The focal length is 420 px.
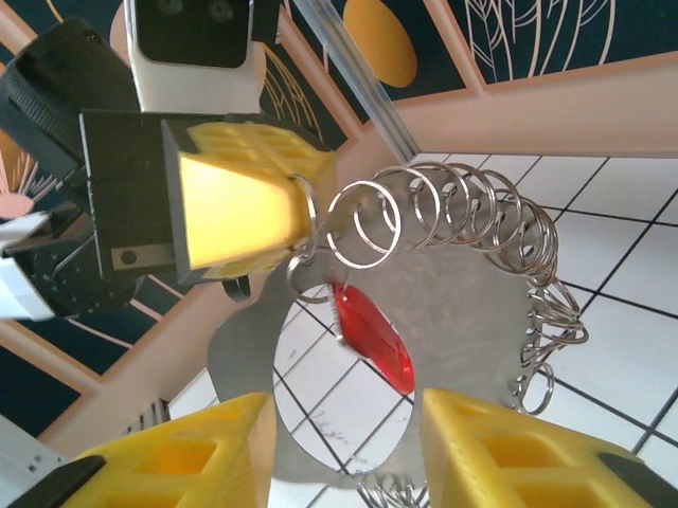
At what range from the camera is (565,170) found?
56.4 cm

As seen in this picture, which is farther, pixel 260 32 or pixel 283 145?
pixel 260 32

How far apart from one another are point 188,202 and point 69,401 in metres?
0.802

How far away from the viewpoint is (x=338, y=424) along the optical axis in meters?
0.492

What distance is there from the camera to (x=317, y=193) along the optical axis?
115mm

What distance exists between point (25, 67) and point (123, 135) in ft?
0.311

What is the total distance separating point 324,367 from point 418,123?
1.735ft

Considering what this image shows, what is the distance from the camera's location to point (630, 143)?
51.8cm

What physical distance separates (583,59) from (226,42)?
1.607 ft

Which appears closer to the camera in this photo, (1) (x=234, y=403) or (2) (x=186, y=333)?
(1) (x=234, y=403)

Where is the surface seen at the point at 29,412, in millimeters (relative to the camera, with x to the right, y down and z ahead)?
(-531, 264, 711)

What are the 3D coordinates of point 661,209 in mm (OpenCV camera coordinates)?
(338, -52, 433)

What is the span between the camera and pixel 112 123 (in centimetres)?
15.1

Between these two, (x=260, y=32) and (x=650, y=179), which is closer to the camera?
(x=260, y=32)

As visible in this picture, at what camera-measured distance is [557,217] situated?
512 mm

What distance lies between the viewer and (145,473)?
61mm

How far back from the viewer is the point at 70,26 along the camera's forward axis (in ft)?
0.684
